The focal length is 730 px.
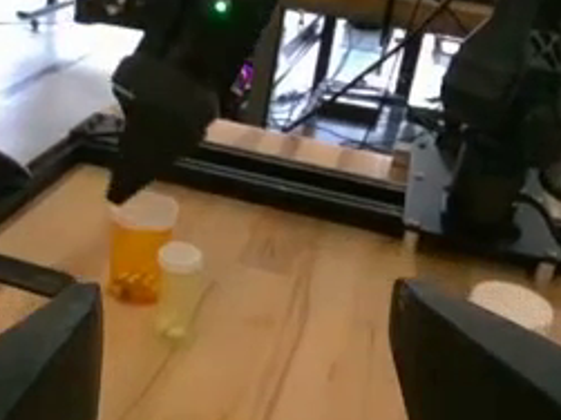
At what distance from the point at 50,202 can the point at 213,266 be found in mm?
158

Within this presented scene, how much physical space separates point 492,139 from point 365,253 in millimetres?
136

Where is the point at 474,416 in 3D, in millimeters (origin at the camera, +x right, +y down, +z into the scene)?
(21, 23, 85)

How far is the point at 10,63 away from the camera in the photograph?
134.37 inches

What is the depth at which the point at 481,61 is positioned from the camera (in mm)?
582

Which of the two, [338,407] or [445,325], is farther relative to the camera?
[338,407]

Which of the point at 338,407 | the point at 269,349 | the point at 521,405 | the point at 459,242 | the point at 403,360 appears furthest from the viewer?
the point at 459,242

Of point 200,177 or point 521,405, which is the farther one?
point 200,177

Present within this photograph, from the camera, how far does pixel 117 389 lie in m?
0.411

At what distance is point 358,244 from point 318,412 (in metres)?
0.216

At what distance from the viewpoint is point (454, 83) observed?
0.598 metres

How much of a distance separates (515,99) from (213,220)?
25.3 centimetres

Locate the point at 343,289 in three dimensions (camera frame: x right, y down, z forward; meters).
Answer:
(0.044, 0.058, 0.549)

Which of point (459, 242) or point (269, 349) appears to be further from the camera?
point (459, 242)

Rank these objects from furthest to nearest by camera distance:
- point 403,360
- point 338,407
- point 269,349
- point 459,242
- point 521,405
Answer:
point 459,242, point 269,349, point 338,407, point 403,360, point 521,405

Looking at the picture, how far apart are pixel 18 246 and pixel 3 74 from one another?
303.9 cm

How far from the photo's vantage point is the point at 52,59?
11.752 ft

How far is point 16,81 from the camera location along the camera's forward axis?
3202 mm

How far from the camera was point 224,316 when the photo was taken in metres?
0.493

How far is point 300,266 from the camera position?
0.569 metres

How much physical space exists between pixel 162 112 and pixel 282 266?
0.728ft

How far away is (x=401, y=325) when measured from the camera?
10.6cm

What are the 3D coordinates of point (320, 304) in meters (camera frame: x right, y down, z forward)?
(0.026, 0.067, 0.526)
